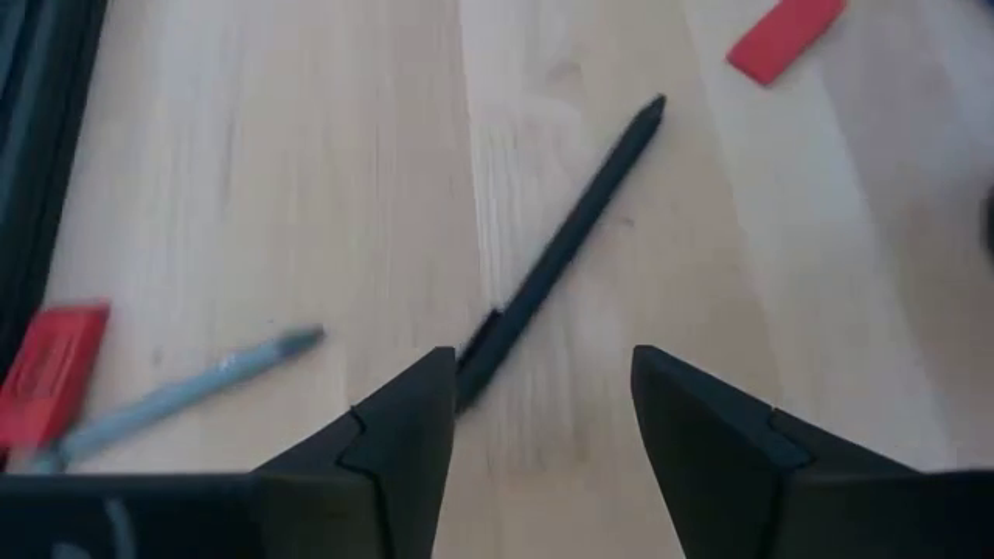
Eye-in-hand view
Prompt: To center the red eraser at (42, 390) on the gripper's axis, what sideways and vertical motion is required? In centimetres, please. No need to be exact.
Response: It's 15 centimetres left and 3 centimetres down in the gripper's frame.

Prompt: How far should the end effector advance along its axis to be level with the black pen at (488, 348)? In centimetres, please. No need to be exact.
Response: That'd be 5 centimetres.

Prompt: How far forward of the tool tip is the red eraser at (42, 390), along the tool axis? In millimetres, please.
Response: Approx. 36 millimetres.

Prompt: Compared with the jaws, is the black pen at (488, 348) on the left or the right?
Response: Left, that's it.

